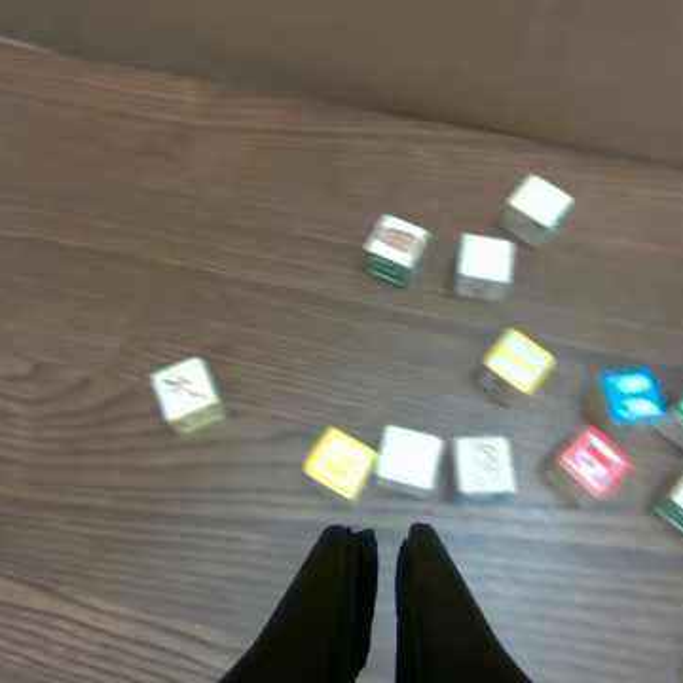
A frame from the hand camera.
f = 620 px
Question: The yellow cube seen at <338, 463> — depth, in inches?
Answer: 13.2 inches

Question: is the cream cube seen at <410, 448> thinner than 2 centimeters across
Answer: no

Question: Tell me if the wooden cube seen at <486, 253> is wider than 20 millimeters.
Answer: yes

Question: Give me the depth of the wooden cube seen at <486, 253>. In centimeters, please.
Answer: 38.9 centimeters

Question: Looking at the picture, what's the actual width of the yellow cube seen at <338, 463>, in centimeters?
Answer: 3.4 centimeters

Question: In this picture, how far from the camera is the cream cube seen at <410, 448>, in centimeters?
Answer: 33.9 centimeters

